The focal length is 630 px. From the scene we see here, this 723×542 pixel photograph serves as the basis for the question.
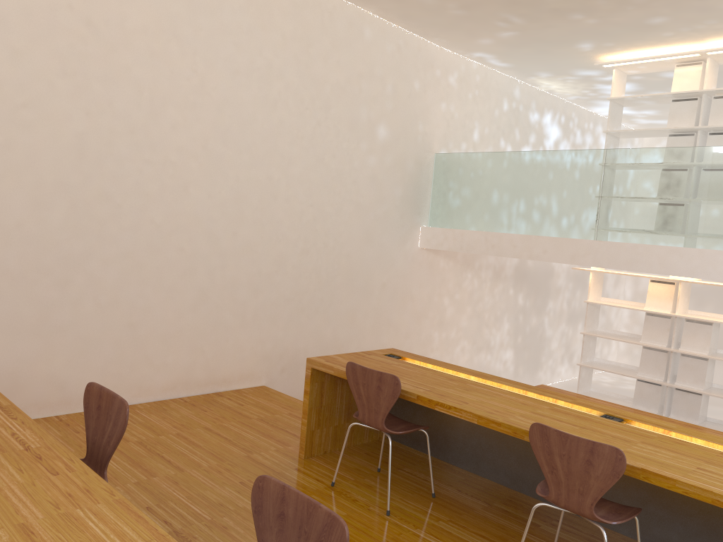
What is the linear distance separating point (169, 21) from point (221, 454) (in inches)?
116

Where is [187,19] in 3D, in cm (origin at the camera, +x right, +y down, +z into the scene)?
(-124, -179, 445)

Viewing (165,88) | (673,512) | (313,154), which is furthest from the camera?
(313,154)

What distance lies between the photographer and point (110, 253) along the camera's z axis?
4244 millimetres

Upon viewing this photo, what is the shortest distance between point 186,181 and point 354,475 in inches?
95.5

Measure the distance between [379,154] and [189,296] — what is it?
232 centimetres

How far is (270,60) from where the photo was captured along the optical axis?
497 centimetres

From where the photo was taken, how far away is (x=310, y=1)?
17.0 ft

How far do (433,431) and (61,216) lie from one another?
2737 millimetres

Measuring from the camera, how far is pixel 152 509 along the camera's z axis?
2.94m

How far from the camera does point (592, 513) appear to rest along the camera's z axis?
2351 millimetres

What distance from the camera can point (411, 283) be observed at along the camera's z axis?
649 centimetres

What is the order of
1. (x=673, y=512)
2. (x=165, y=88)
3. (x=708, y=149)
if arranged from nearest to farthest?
(x=673, y=512) → (x=165, y=88) → (x=708, y=149)

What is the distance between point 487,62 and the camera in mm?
6821

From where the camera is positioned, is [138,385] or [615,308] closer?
[138,385]

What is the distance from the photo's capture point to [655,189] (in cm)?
494

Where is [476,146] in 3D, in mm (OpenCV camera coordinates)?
(1286, -1397, 7018)

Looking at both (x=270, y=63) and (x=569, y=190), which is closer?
(x=270, y=63)

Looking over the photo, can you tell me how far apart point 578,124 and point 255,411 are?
629 cm

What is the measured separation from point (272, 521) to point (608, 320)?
9.30m

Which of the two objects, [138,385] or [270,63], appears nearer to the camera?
[138,385]

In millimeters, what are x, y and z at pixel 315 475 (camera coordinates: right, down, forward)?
(-255, 1144, 3504)

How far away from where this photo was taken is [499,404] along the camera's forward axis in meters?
3.05
